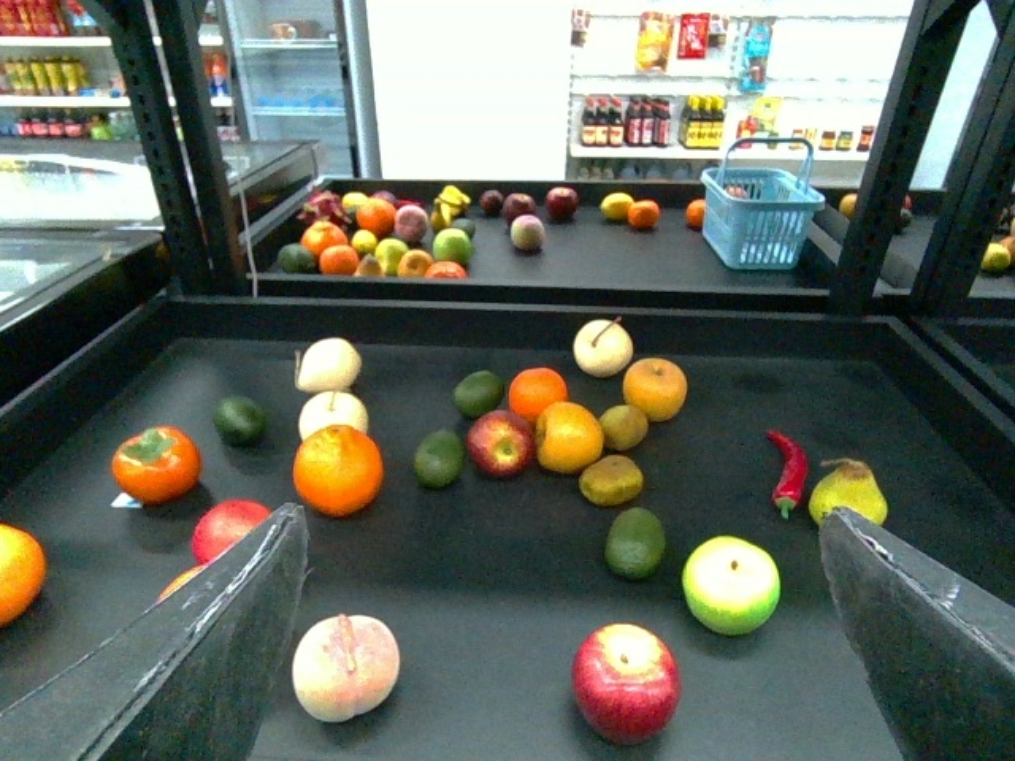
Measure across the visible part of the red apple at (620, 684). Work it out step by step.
True size ≈ 8.1 cm
Edge pixels: (573, 684), (679, 684)
Size in the image = 679 − 573 = 106 px
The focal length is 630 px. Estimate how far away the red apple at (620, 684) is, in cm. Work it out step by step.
Distance from the camera = focal length × true size ÷ size in the image = 630 × 8.1 ÷ 106 = 48.1 cm
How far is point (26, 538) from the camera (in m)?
0.589
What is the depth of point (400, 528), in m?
0.694
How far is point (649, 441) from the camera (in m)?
0.826
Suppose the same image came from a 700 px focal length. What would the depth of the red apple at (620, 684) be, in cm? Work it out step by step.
Distance from the camera = focal length × true size ÷ size in the image = 700 × 8.1 ÷ 106 = 53.5 cm
